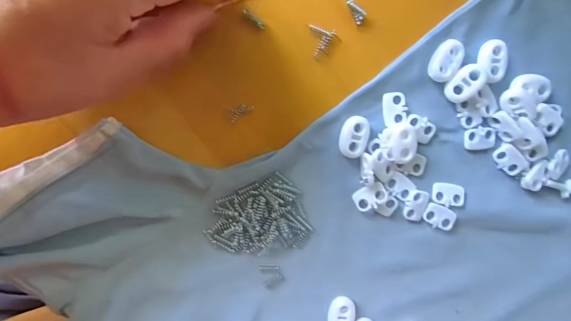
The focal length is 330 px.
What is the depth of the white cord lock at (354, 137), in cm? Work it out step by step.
Edges: (355, 115), (354, 158)
Actual size: about 2.3 cm
Size in the image = sqrt((355 - 354)^2 + (158 - 115)^2) = 43 px
Depth = focal length * actual size / size in the image = 330 * 2.3 / 43 = 17.7 cm
